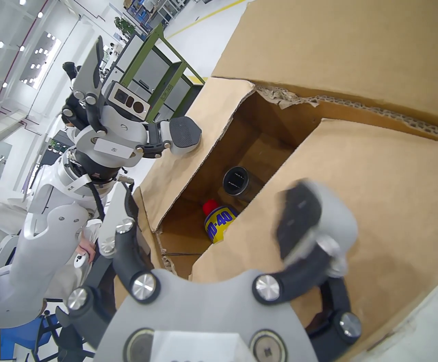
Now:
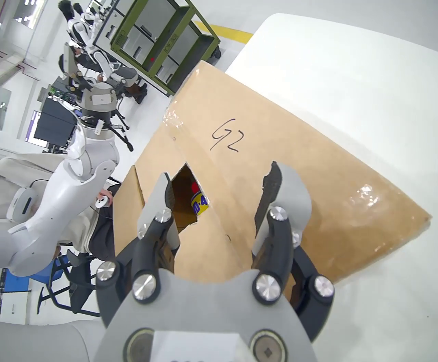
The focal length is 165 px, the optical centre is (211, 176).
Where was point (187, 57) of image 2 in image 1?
[181, 105]
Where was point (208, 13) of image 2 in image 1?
[197, 69]
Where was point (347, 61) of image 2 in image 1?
hidden
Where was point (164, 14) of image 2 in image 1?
[159, 70]
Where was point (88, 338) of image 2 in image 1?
out of view
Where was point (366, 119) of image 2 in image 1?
hidden
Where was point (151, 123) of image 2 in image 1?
[149, 165]
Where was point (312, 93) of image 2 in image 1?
hidden
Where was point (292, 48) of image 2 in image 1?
hidden
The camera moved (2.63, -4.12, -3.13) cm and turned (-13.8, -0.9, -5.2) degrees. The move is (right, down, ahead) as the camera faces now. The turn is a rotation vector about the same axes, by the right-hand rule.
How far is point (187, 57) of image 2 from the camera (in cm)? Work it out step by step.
In image 1: (181, 105)
Lens distortion: small
Corrected for the turn = (181, 105) rotated by (13.8, 0.9, 5.2) degrees = (189, 49)
Shift in y = 49 - 57 = -8 px, too small to triangulate
Estimated depth ≈ 164.5 cm
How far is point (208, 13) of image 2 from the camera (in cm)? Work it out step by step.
In image 1: (197, 69)
Lens distortion: too large to triangulate
Estimated depth ≈ 198.4 cm
